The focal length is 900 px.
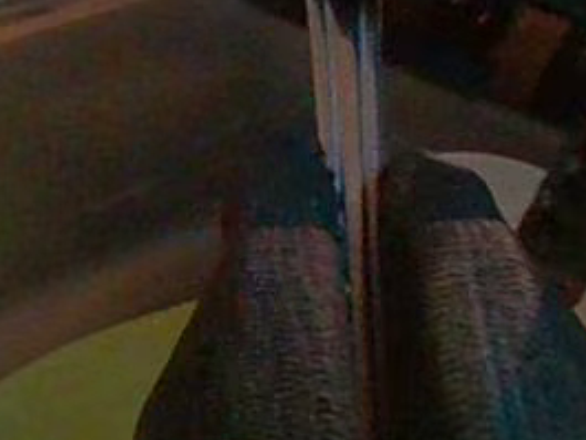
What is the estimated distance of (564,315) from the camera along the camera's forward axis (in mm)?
75

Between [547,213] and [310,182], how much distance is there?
32 mm

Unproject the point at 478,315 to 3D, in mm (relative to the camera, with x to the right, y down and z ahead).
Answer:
(14, 7, 70)

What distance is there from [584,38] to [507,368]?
48mm

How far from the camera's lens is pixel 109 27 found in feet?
1.60

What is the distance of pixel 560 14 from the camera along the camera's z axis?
0.10 m

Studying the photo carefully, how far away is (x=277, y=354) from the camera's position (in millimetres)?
66

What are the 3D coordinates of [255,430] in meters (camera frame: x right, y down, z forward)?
(-0.003, 0.014, 0.062)

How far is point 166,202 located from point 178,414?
1.579 feet

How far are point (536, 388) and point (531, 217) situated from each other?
0.05m

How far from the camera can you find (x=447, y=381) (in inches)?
2.59

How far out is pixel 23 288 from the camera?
1.618 feet

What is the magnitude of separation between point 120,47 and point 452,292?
0.45 metres

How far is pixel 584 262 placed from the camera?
110 mm

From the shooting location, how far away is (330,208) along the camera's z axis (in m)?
0.09

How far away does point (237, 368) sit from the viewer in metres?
0.07

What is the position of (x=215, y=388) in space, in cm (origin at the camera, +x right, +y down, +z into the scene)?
(-0.6, 1.2, 6.5)
